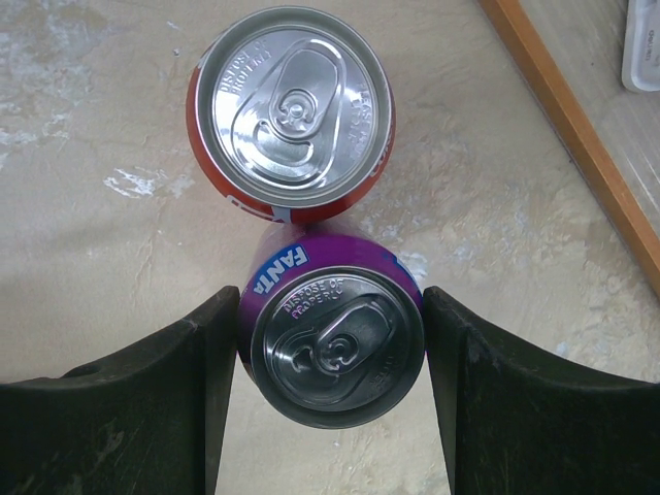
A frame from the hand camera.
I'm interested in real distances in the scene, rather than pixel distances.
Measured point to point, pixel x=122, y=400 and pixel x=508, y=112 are twenty-four centimetres apart.
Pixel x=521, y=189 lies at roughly twenty-five centimetres from the camera.
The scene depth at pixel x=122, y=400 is six centimetres.
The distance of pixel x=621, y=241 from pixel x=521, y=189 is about eight centimetres.
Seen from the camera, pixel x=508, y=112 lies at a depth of twenty-four centimetres.
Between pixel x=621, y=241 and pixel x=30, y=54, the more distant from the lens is pixel x=621, y=241.
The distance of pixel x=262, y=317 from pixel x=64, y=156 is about sixteen centimetres.
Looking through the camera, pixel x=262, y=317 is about twelve centimetres away.
